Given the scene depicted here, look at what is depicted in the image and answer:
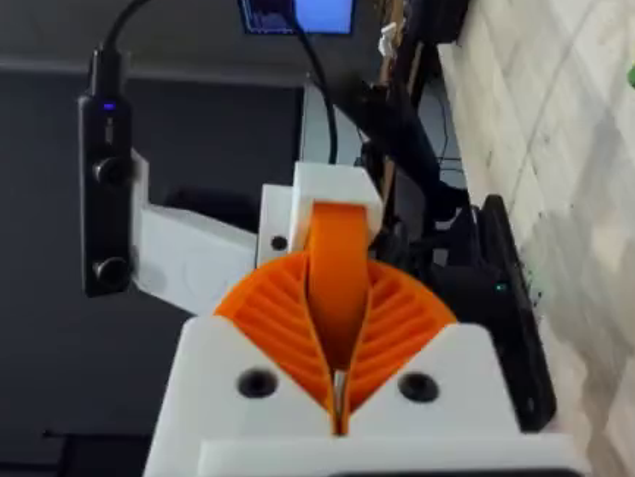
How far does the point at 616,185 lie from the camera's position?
30.0 centimetres

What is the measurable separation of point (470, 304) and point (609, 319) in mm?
117

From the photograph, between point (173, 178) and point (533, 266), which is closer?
point (533, 266)

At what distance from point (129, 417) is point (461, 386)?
211.6cm

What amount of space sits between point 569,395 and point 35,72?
10.834ft

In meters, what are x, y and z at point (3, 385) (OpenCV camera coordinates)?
(-1.198, 0.561, 2.064)

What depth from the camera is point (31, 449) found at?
1.944m

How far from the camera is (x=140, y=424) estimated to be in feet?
6.491

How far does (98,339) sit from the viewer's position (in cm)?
216.5

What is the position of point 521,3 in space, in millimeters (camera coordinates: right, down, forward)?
(173, -199, 451)

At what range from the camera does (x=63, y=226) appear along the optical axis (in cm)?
245.2

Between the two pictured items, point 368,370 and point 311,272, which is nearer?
point 368,370

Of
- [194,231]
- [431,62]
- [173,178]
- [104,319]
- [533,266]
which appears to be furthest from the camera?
[173,178]

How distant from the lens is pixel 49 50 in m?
2.963

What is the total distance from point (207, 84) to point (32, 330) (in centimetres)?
161.4

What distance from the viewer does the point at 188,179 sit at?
270.6 cm

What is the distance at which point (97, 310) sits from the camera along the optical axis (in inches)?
87.97

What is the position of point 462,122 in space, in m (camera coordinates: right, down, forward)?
(0.164, -0.131, 0.604)

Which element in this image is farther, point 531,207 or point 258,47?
point 258,47

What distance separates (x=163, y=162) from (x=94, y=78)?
2560 millimetres

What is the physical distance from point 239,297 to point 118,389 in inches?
83.60

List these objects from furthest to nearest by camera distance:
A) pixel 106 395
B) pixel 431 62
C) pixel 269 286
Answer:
pixel 106 395, pixel 431 62, pixel 269 286

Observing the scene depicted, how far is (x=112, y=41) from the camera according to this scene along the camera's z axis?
0.994 ft
